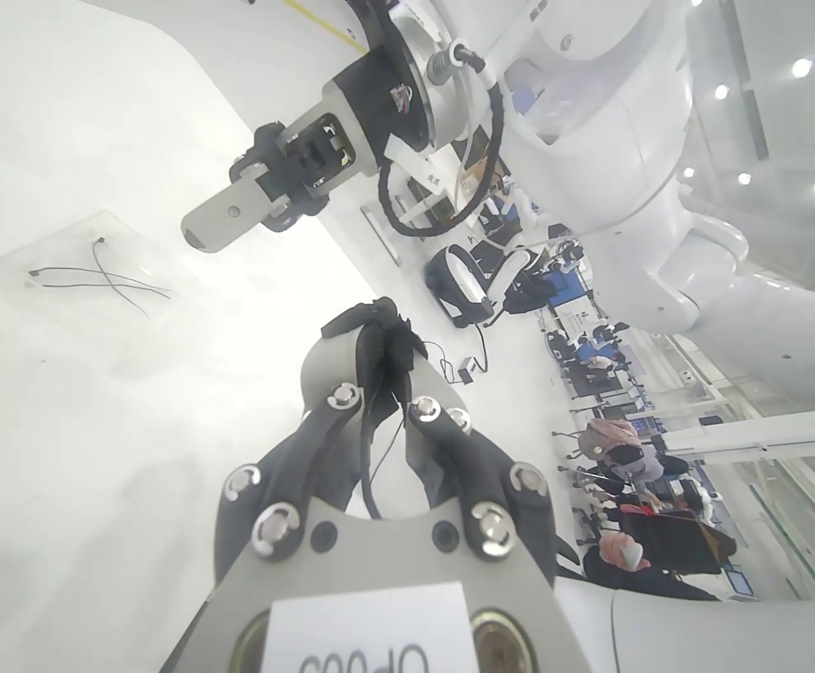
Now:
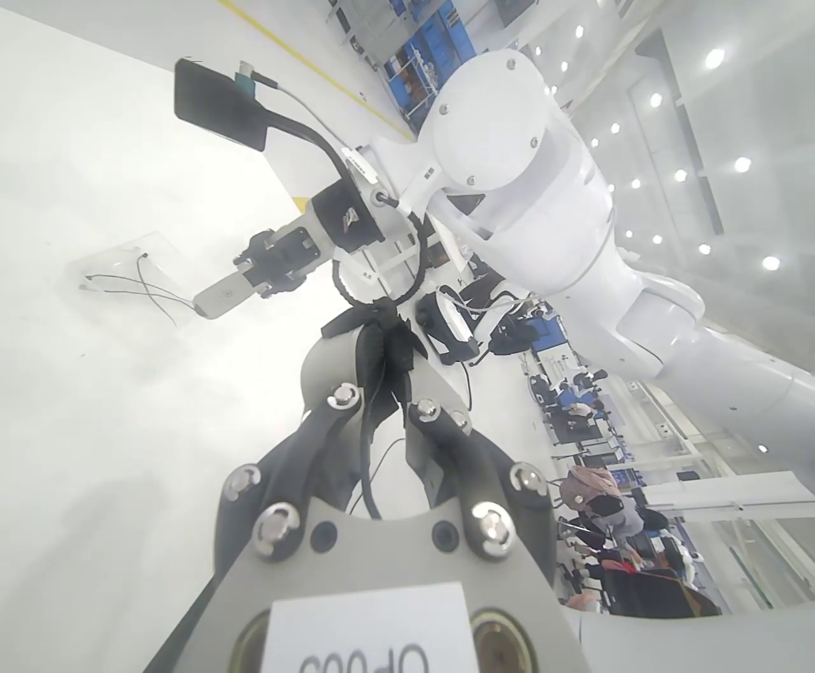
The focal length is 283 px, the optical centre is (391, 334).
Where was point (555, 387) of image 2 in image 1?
[573, 342]
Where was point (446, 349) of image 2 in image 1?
[458, 312]
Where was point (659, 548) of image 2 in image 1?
[679, 490]
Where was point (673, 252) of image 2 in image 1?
[708, 185]
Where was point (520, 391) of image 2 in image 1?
[537, 348]
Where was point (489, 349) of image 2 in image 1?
[503, 308]
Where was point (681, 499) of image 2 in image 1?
[702, 443]
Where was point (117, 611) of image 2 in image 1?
[121, 622]
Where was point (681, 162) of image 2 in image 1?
[723, 74]
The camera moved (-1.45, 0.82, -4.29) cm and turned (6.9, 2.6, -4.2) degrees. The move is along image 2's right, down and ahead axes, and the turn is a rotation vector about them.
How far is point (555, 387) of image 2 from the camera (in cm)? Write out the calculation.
In image 1: (573, 342)
Lens distortion: small
Corrected for the turn = (573, 342) rotated by (-6.9, -2.6, 4.2) degrees = (555, 388)
Shift in y = 388 - 387 = 1 px, too small to triangulate
Depth ~ 521.1 cm
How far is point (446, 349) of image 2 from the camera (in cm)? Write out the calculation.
In image 1: (458, 312)
Lens distortion: small
Corrected for the turn = (458, 312) rotated by (-6.9, -2.6, 4.2) degrees = (445, 351)
Shift in y = 351 - 349 = 2 px, too small to triangulate
Depth ~ 265.5 cm
